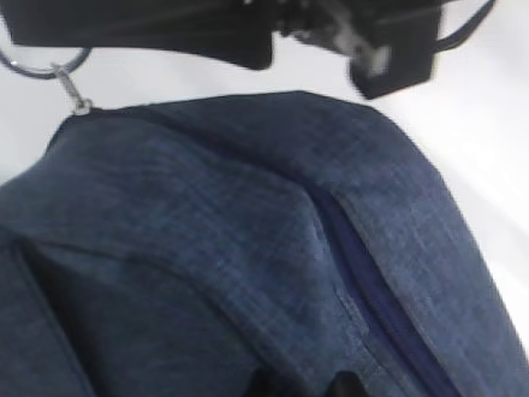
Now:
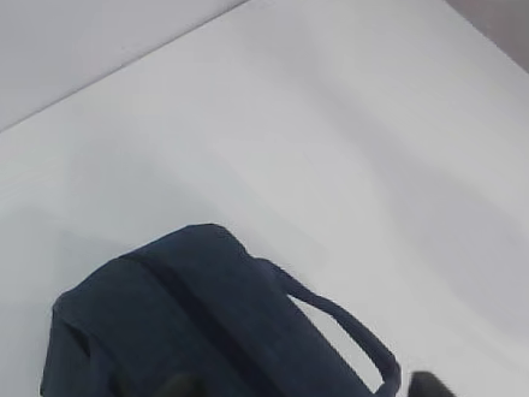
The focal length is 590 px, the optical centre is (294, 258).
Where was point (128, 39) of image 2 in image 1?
out of view
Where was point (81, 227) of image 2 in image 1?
out of view
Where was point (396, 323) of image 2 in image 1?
hidden
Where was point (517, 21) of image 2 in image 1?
out of view
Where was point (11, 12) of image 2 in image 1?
out of view
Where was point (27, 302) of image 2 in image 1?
out of view
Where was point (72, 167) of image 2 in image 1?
out of view
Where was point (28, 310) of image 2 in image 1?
out of view
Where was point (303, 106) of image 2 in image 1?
out of view
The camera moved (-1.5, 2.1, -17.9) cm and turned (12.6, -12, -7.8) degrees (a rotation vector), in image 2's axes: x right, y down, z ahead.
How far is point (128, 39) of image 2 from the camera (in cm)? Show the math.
In image 1: out of view, so can't triangulate
Estimated depth ≈ 56.3 cm
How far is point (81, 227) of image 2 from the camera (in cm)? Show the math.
In image 1: out of view, so can't triangulate
Estimated depth ≈ 50.7 cm
